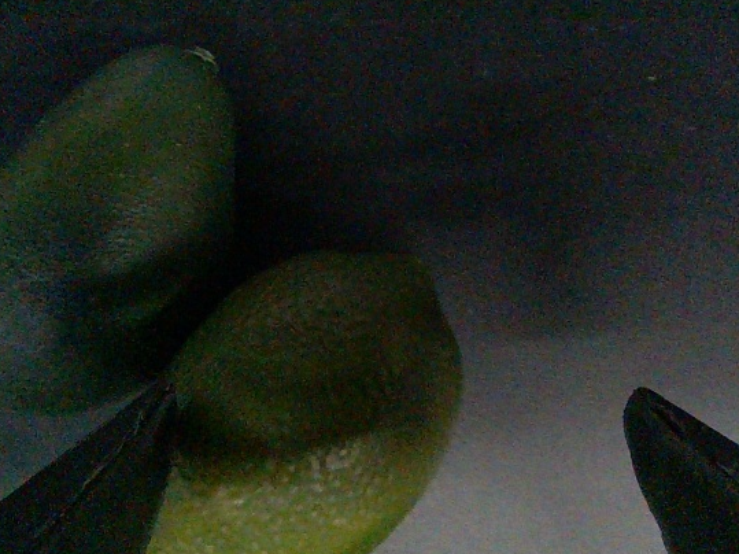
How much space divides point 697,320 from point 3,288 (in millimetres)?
173

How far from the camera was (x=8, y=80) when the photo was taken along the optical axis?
160mm

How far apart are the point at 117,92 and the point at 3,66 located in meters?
0.073

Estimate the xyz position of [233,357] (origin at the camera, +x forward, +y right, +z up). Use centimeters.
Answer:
(10.1, -2.5, -1.5)

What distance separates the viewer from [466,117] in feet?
0.513

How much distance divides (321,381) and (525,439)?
0.278ft

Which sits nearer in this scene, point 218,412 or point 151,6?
point 218,412

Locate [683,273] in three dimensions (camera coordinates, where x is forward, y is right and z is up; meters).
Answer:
(0.156, 0.089, 0.001)

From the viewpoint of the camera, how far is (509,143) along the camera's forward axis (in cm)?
15.6

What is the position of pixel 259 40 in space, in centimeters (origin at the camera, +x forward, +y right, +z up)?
(15.7, -3.2, 6.9)

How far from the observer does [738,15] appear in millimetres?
152

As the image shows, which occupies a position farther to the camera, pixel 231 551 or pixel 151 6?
pixel 151 6

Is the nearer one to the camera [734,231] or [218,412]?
[218,412]

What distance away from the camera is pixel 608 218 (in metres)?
0.156

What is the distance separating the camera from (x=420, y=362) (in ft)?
0.358

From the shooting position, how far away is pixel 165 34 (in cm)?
15.8

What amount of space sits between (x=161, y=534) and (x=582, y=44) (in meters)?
0.158

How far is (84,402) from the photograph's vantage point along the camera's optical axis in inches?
4.62

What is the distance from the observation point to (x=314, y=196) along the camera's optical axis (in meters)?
0.158

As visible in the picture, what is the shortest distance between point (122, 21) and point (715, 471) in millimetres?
179

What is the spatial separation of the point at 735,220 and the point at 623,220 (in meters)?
0.031
